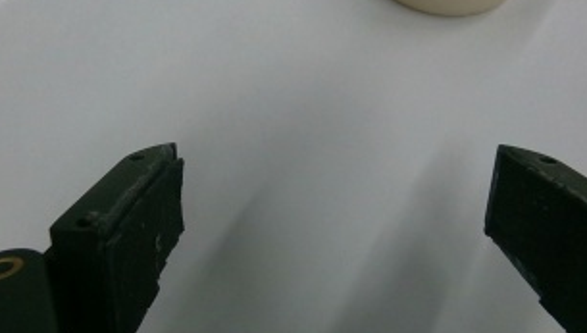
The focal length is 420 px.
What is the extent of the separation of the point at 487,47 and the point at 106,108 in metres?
0.136

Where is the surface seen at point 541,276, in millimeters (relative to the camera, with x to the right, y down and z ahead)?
(47, 21, 79)

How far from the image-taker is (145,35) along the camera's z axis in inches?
6.00

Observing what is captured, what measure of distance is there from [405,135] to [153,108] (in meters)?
0.085

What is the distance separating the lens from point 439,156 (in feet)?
0.433

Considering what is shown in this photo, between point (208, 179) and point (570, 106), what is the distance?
12.2 cm

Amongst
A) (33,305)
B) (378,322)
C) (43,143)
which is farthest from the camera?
(43,143)

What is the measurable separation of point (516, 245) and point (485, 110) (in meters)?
0.065

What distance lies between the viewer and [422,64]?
0.474ft

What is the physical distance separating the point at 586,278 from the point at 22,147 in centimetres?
15.7

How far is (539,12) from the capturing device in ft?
0.499

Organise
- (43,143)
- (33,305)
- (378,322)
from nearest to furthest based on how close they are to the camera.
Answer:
(33,305) → (378,322) → (43,143)

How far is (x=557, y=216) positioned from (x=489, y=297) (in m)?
0.051

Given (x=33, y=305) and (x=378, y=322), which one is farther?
(x=378, y=322)

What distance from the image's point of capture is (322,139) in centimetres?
13.5

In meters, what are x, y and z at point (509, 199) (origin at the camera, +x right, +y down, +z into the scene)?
(0.045, 0.007, 0.088)

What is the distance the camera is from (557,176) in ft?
0.256

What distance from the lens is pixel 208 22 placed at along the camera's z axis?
0.504ft

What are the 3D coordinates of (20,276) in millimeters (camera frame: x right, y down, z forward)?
(-40, 16, 62)

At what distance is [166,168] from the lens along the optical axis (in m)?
0.086

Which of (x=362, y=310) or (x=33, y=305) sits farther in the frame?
(x=362, y=310)

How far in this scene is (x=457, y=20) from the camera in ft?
0.497
